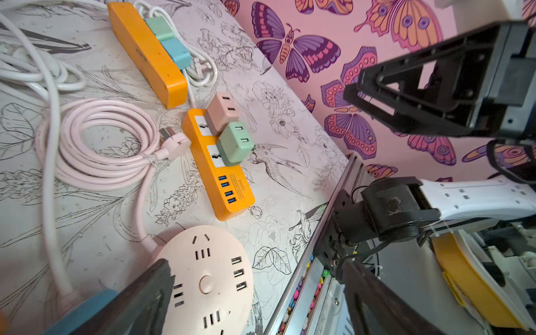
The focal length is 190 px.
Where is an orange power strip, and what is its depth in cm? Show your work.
Location: (227, 187)
Edge pixels: (196, 109), (238, 214)
Size in pixels = sqrt((238 - 196)**2 + (214 - 109)**2) = 113 px
Real size ~ 16.0 cm
Depth = focal length * real size / size in pixels = 190 * 16.0 / 113 = 26.9 cm
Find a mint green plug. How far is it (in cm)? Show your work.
Location: (235, 143)
Edge pixels: (226, 126), (242, 160)
Size in pixels = sqrt((242 - 226)**2 + (160 - 126)**2) = 38 px
Real size ~ 4.8 cm
Depth = focal length * real size / size in pixels = 190 * 4.8 / 38 = 24.0 cm
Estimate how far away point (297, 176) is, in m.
0.40
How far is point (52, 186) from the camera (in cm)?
17.4
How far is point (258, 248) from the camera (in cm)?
26.6
